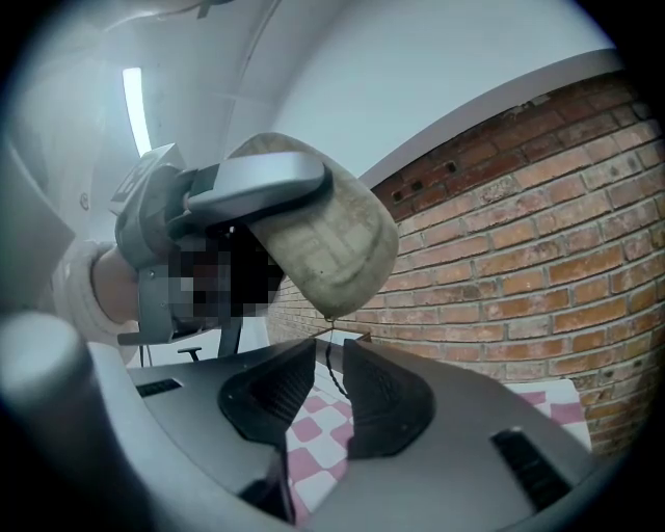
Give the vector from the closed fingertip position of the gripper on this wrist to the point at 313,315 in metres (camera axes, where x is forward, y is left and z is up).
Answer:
(0.893, 0.129, -0.285)

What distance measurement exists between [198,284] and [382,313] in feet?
1.901

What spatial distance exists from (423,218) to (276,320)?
1.757m

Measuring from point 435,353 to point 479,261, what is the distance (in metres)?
0.305

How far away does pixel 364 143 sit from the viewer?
0.418 m

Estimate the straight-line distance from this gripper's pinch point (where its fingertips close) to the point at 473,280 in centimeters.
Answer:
43.4

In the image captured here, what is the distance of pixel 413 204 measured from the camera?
18.06 inches

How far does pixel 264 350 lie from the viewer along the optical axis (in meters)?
0.064

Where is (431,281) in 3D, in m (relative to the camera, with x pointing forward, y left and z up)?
(0.426, -0.293, -0.051)

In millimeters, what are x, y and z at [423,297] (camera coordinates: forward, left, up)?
(447, -279, -105)

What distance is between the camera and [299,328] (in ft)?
3.917

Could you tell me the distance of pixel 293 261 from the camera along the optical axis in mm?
100

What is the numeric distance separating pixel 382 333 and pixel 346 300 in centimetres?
56.3

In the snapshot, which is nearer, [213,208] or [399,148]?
[213,208]

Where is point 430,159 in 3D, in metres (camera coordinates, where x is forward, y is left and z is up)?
(0.389, -0.299, 0.324)

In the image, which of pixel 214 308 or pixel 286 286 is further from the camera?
pixel 286 286

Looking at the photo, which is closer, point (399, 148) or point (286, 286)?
point (399, 148)

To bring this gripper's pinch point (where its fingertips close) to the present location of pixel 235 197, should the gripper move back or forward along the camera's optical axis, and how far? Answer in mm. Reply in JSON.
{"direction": "back", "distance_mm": 21}

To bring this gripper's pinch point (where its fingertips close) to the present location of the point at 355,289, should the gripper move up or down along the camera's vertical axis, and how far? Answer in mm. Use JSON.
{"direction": "up", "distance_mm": 37}

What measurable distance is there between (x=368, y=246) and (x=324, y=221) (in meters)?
0.033

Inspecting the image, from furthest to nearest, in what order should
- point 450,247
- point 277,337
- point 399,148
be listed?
point 277,337 > point 450,247 > point 399,148

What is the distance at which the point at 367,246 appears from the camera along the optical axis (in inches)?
3.88

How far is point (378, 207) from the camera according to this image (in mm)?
103

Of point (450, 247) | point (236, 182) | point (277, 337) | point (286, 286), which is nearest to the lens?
point (236, 182)

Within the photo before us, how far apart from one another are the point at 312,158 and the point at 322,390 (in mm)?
638

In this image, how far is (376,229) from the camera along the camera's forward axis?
0.100 meters

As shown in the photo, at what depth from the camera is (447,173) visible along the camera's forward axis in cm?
35.9
